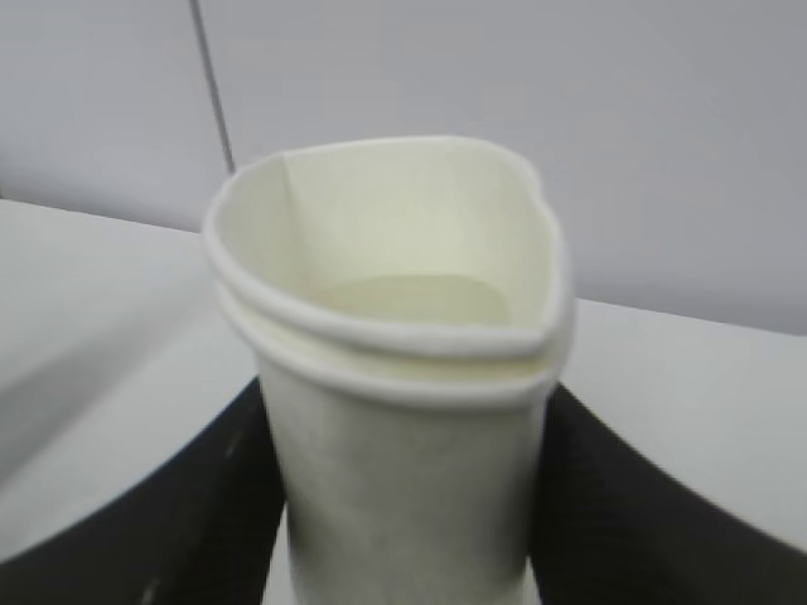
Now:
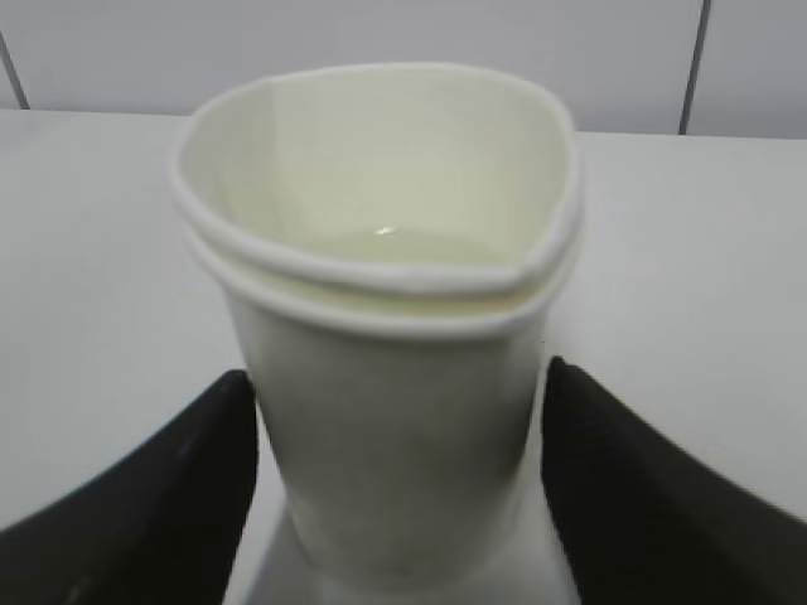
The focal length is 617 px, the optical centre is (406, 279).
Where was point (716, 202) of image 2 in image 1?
out of view
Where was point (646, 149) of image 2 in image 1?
out of view
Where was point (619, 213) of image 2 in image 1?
out of view
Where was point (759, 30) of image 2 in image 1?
out of view
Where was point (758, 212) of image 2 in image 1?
out of view
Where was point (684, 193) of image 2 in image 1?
out of view
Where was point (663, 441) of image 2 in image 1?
on the gripper
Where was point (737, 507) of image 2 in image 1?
on the gripper
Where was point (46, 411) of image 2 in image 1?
out of view
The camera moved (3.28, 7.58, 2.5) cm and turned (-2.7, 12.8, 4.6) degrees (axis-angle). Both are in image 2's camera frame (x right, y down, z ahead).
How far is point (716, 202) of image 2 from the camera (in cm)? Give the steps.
Same point in image 1: out of view, so can't triangulate
Estimated depth ≈ 25.0 cm
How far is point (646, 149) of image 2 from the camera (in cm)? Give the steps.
Same point in image 1: out of view, so can't triangulate
Estimated depth ≈ 29.5 cm
